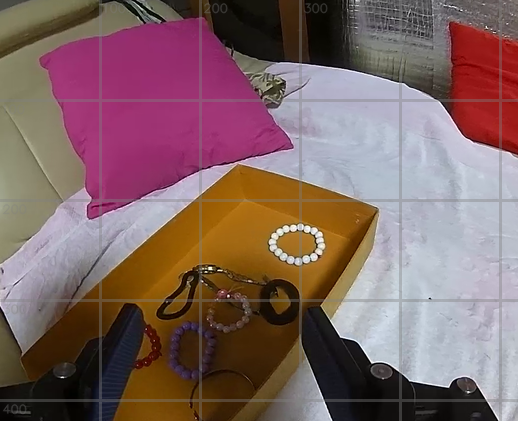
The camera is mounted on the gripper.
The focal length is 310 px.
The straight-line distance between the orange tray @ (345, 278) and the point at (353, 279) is 4 cm.
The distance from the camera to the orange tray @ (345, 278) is 28 cm.
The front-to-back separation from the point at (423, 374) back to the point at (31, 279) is 15 cm.
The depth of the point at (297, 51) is 90 cm.
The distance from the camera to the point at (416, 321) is 28 cm.
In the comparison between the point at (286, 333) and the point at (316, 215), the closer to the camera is the point at (286, 333).
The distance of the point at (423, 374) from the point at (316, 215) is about 22 cm.
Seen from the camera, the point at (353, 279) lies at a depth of 31 cm.
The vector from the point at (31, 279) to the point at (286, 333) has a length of 40 cm.
